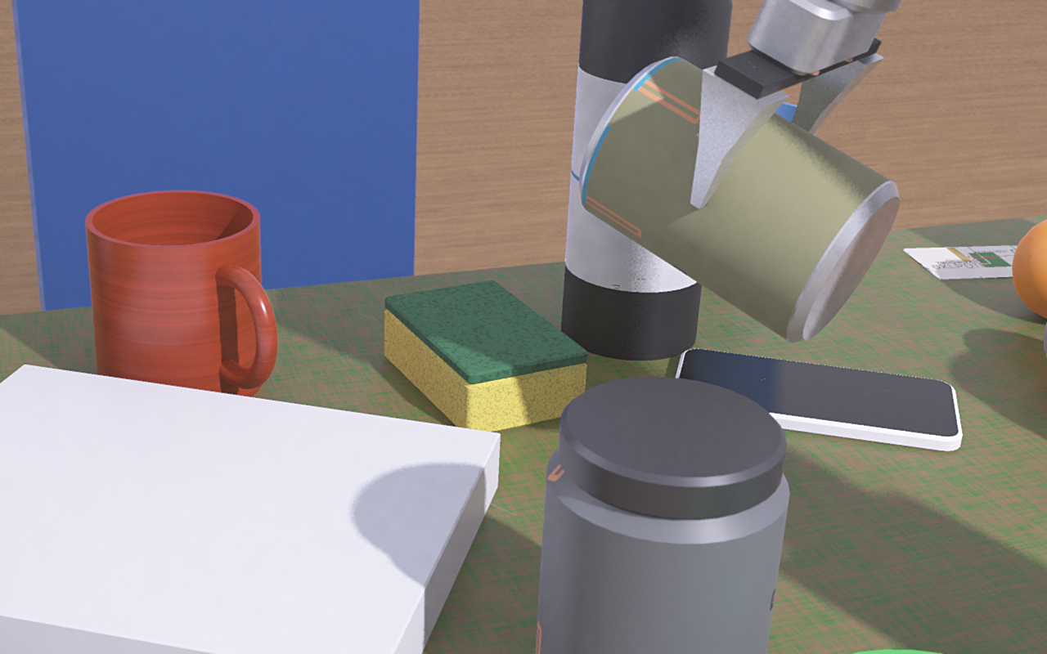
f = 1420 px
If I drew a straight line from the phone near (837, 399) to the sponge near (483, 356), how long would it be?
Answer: The vector from the phone near (837, 399) to the sponge near (483, 356) has a length of 182 mm.
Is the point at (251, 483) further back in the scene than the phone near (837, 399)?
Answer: No
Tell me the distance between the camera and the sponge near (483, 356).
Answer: The z-distance from the camera to the sponge near (483, 356) is 677 mm.
